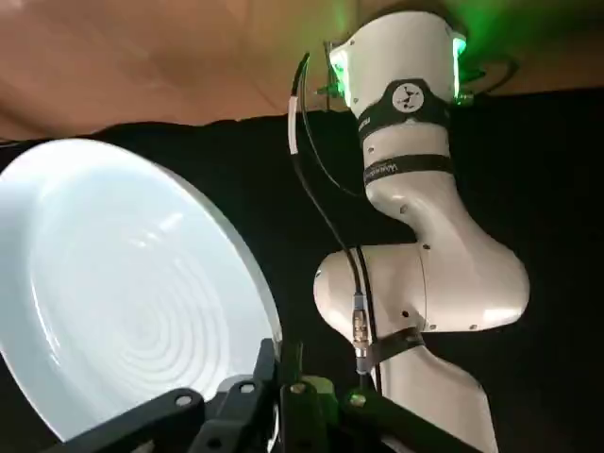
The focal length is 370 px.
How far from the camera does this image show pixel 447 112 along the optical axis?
1.484 ft

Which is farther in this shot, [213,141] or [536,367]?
[213,141]

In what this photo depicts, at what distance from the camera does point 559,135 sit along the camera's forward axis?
642 millimetres

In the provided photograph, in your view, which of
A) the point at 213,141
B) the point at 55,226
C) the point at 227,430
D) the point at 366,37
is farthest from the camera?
the point at 213,141

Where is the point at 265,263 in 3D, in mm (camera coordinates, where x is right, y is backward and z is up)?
(-71, -693, -68)

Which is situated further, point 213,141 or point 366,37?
point 213,141

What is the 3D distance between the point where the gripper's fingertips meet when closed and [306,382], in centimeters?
4.7

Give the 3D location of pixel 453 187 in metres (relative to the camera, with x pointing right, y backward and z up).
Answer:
(0.178, -0.431, 0.048)

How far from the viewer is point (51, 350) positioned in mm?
202

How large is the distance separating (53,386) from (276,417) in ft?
0.500

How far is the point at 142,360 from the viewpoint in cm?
19.3

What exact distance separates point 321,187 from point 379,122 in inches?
9.69

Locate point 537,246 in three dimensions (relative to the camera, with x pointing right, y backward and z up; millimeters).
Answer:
(403, -624, -32)

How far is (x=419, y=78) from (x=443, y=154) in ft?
0.318

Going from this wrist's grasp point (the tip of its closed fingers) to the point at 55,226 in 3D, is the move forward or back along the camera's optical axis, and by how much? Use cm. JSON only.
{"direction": "forward", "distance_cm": 2.2}

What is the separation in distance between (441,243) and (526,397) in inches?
15.19

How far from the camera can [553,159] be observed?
63.9 cm

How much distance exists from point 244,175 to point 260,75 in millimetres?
198

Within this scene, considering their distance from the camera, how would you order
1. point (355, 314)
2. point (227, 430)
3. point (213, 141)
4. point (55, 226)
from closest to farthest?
point (227, 430) < point (55, 226) < point (355, 314) < point (213, 141)

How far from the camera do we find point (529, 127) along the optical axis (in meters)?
0.650

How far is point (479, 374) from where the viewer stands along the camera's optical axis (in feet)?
2.011

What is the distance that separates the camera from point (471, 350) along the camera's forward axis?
618mm

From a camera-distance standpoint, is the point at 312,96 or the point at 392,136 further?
the point at 312,96

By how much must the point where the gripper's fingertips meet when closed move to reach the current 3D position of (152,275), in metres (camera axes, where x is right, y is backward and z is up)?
(-0.063, -0.016, 0.032)

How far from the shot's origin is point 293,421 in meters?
0.087

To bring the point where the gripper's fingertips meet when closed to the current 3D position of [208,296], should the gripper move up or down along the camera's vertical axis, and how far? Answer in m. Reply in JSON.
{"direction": "up", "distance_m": 0.024}

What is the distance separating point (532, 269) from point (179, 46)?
2.176 feet
